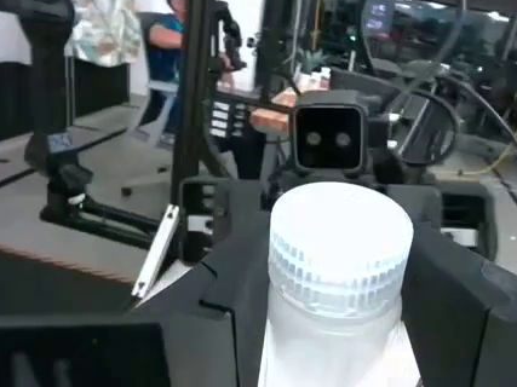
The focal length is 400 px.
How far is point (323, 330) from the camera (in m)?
0.082
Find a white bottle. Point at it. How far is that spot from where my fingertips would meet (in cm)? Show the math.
Where the fingertips would meet: pixel (340, 235), depth ≈ 10.9 cm
White bottle: pixel (339, 277), depth ≈ 7.6 cm
Forward = object depth - fingertip depth = 7.6 - 10.9 = -3.3 cm
Right of the fingertips ≈ -0.3 cm
Down from the fingertips ≈ 0.3 cm
Distance = √(forward² + right² + down²) = √((-3.3)² + (-0.3)² + 0.3²) = 3.3 cm
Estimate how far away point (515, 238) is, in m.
2.779
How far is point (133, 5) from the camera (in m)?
3.384
